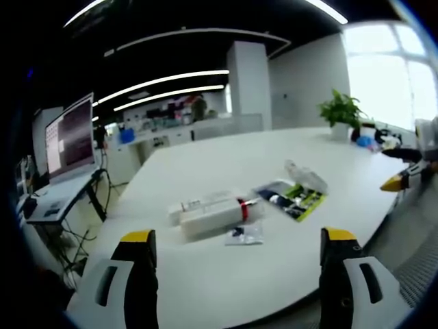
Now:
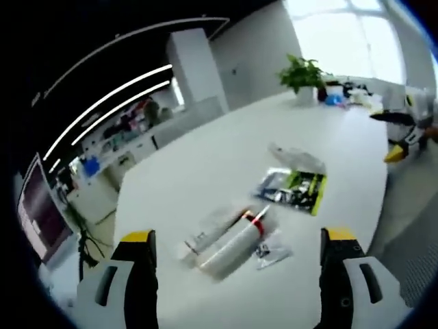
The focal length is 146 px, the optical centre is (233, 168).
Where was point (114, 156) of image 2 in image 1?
[151, 135]
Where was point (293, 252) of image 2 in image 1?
[264, 242]
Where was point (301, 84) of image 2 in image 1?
[338, 120]
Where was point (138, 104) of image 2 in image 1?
[188, 98]
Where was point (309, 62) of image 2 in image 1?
[351, 99]
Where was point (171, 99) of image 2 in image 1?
[221, 103]
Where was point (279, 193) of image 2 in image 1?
[276, 196]
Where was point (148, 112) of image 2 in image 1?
[195, 108]
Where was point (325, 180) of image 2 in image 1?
[323, 198]
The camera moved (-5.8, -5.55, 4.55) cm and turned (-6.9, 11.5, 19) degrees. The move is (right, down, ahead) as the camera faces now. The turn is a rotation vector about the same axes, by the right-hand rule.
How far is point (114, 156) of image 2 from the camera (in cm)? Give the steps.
Same point in image 1: (151, 135)
Lens distortion: too large to triangulate
Depth ≈ 183.2 cm
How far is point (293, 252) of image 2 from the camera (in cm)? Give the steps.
Same point in image 1: (264, 242)
Lens distortion: too large to triangulate
Depth ≈ 19.6 cm
